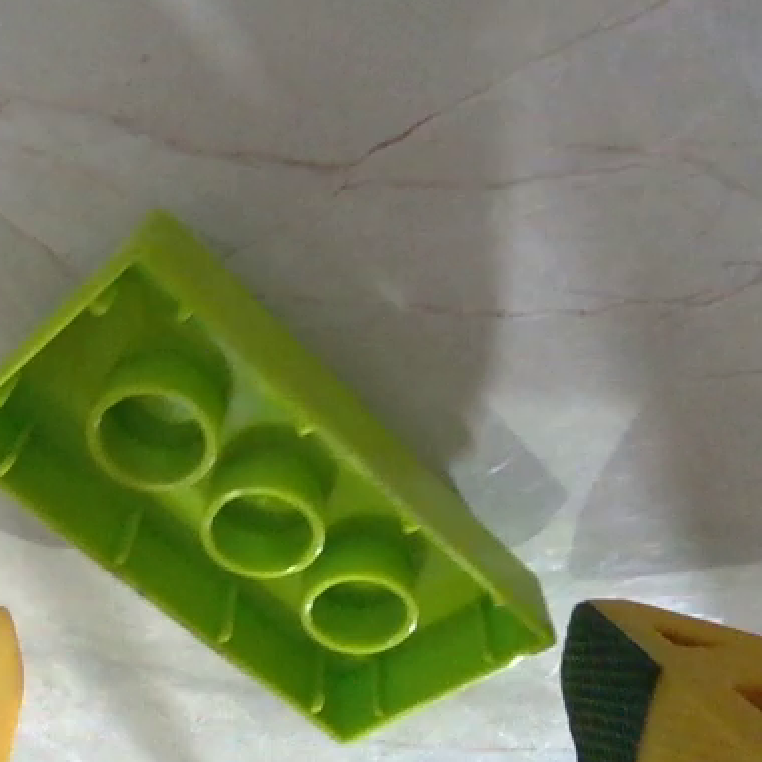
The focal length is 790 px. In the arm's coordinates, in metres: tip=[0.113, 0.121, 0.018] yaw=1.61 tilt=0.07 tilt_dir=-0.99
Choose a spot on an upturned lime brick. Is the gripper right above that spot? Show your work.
Upturned lime brick: pixel (250, 511)
Going straight down, the gripper lands at: (293, 635)
Error right in the picture ≈ -0.005 m
Error up in the picture ≈ 0.017 m
Picture right, in the arm's axes = (cos(yaw), sin(yaw)) = (cos(1.61), sin(1.61)) = (-0.039, 0.999)
Picture up, in the arm's axes = (-sin(yaw), cos(yaw)) = (-0.999, -0.039)
Move = error right × picture right + error up × picture up = -0.005 × (-0.039, 0.999) + 0.017 × (-0.999, -0.039) = (-0.017, -0.006) m
Target = tip + move = (0.113, 0.121) + (-0.017, -0.006) = (0.096, 0.115) m
Distance to move = √((-0.017)² + (-0.006)²) = 0.018 m
Lined up (within 0.02 m)? 0.018 < 0.02, so yes
